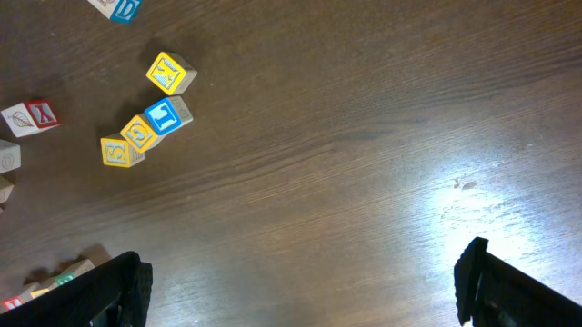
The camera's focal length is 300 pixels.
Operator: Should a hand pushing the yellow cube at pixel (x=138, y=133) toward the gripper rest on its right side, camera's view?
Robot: No.
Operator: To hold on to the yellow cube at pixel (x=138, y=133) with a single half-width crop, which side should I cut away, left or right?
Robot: Right.
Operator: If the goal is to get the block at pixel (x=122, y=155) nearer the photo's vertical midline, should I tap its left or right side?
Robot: Left.
